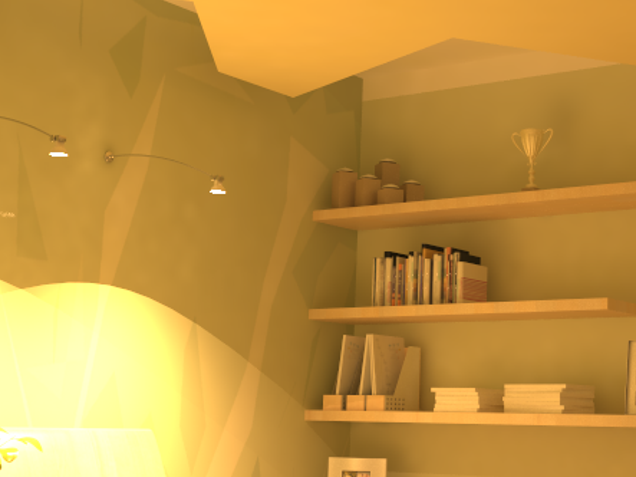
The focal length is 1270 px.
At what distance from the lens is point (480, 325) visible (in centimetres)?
497

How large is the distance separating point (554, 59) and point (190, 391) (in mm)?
1880

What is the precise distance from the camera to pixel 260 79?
4683 mm

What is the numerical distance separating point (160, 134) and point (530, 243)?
4.78 ft

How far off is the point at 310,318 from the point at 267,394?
1.25 ft

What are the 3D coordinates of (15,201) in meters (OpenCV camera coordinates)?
(-0.93, -0.11, 4.08)

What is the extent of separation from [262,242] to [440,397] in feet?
2.99

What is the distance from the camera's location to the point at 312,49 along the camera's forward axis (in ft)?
14.0

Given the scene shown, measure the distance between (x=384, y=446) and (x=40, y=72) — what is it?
2048 mm

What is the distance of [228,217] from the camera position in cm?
482

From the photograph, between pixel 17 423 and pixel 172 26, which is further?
pixel 172 26

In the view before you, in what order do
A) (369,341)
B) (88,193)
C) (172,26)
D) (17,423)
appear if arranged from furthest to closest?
(369,341) > (172,26) > (88,193) > (17,423)

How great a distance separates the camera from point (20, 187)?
410 cm

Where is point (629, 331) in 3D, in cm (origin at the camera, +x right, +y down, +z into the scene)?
(114, 34, 456)

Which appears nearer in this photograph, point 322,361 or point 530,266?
point 530,266

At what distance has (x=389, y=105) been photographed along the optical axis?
5.41 metres

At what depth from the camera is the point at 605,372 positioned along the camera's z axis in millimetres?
4605

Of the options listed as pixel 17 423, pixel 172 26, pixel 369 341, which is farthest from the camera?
pixel 369 341

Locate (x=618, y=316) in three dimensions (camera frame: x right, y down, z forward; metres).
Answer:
(1.10, 0.29, 4.58)

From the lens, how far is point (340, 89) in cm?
540

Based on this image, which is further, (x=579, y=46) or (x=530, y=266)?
(x=530, y=266)

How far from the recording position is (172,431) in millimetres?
4536

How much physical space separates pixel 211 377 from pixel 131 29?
127 centimetres
